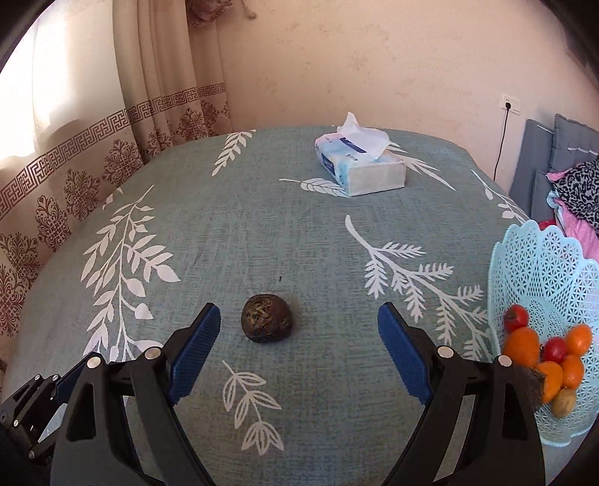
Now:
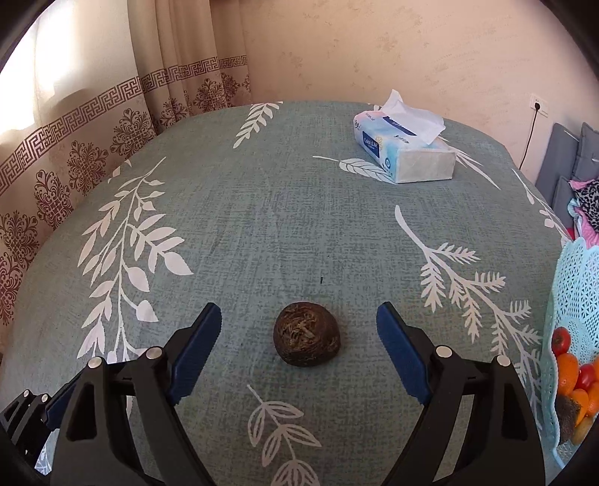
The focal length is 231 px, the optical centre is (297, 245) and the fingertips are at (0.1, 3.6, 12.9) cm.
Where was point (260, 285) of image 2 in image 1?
[232, 285]
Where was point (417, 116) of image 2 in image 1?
[369, 135]
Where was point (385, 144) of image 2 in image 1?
[338, 163]
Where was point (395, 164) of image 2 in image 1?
[347, 180]
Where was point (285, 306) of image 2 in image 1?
[250, 298]
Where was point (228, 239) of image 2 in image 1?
[208, 252]
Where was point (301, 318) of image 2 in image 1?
[260, 304]
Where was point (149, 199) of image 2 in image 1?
[142, 223]
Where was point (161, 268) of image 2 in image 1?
[154, 277]
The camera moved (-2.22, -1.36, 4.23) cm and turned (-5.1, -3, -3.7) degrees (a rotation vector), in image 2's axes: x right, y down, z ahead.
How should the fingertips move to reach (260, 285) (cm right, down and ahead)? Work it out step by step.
Same point in image 1: (232, 285)
Lens distortion: small
Corrected for the turn = (232, 285) rotated by (5.1, 3, 3.7) degrees = (244, 260)
Disparity in y = 260 - 285 = -25 px
Pixels from centre = 260 - 245 = 15 px
Depth = (focal length × move down - pixels from centre × move ahead) / disparity = (231 × (-1.36) - 15 × 4.23) / (-25) = (-314.16 - 63.45) / (-25) = -377.61 / (-25) = 15.1 cm
Right of the camera = (x - centre x) × depth / focal length = (260 - 297) × 15.1 / 231 = -2.4 cm
Down from the camera = (y - centre y) × depth / focal length = (285 - 245) × 15.1 / 231 = 2.6 cm
Offset = (right, down, depth) - fingertips = (-2.4, 2.6, 15.1) - (0.1, 3.6, 12.9) = (-2.5, -1.0, 2.2) cm
Between the fingers? no
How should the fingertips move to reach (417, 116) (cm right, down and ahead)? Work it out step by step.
Same point in image 1: (369, 135)
Lens distortion: too large to triangulate
Depth ≈ 22.4 cm
Right of the camera ≈ 14.9 cm
Down from the camera ≈ -15.9 cm
Offset = (right, down, depth) - fingertips = (14.9, -15.9, 22.4) - (0.1, 3.6, 12.9) = (14.8, -19.5, 9.5) cm
Between the fingers? no
